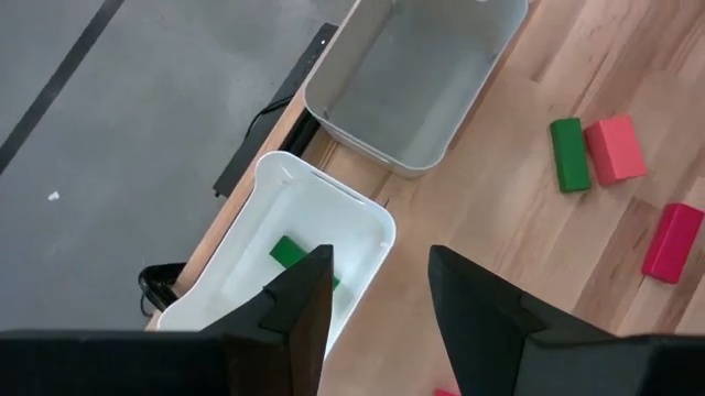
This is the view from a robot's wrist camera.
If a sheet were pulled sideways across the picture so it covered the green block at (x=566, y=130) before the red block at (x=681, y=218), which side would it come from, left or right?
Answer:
Left.
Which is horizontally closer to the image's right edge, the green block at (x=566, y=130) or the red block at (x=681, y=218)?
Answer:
The red block.
